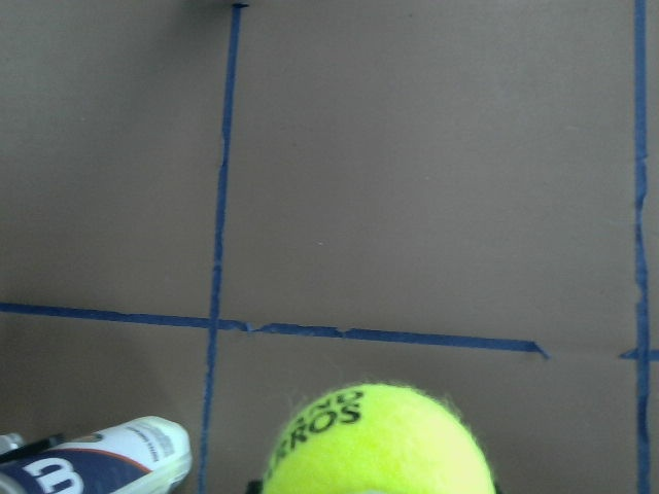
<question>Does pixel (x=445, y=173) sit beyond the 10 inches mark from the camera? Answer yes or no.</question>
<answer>Yes</answer>
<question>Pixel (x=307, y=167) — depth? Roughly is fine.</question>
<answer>About 0.48 meters from the camera.</answer>
